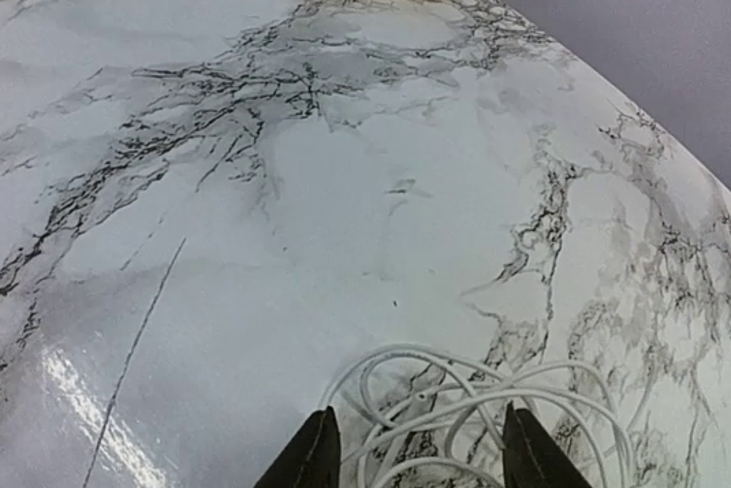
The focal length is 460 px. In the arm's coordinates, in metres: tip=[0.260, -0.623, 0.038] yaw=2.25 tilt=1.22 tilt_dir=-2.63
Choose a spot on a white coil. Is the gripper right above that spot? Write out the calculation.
White coil: at (436, 382)
Going straight down, the gripper lands at: (384, 450)
Error right in the picture: about 0.015 m
Error up in the picture: about 0.022 m
Picture right, in the arm's axes = (cos(yaw), sin(yaw)) = (cos(2.25), sin(2.25)) = (-0.628, 0.778)
Picture up, in the arm's axes = (-sin(yaw), cos(yaw)) = (-0.778, -0.628)
Move = error right * picture right + error up * picture up = 0.015 * (-0.628, 0.778) + 0.022 * (-0.778, -0.628) = (-0.027, -0.002) m
New position = tip + move = (0.260, -0.623) + (-0.027, -0.002) = (0.233, -0.625) m
Distance to move = sqrt((-0.027)^2 + (-0.002)^2) = 0.027 m
Lined up (within 0.02 m)? 0.027 >= 0.02, so no
